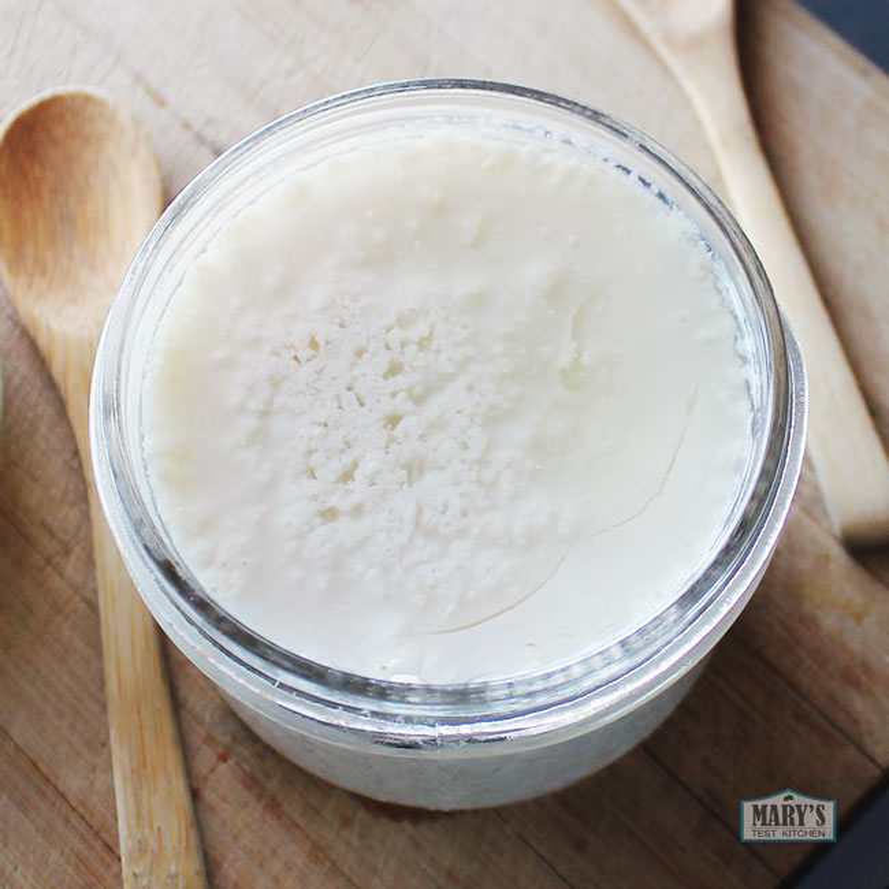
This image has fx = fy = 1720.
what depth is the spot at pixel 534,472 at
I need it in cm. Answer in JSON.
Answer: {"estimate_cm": 24.6}
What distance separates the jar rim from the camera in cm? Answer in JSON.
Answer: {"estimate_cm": 23.2}
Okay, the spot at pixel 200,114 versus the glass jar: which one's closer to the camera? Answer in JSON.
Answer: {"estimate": "glass jar"}
